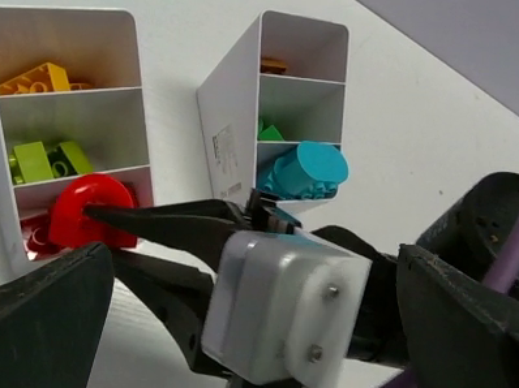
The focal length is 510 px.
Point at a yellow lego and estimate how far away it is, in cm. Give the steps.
Position in the image: (47, 78)
Opposite edges: (7, 80), (67, 75)
Size in pixels = √((67 − 7)² + (80 − 75)²) = 60 px
Real size ≈ 4.3 cm
Depth = focal length × real size ÷ size in pixels = 510 × 4.3 ÷ 60 = 36.5 cm
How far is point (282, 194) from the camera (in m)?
0.453
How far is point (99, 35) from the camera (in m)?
0.357
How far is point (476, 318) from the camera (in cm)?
9.0
